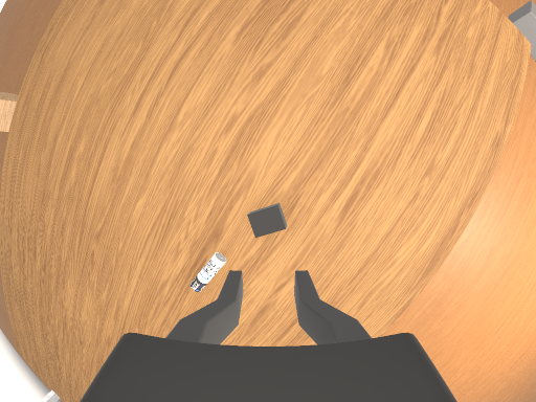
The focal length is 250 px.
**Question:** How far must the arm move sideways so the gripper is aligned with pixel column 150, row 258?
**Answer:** Around 18.0 cm to the left.

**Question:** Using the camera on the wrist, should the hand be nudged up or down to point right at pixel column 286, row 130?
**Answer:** Looks like up.

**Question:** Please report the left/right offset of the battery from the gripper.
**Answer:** 7.8 cm to the left, approximately.

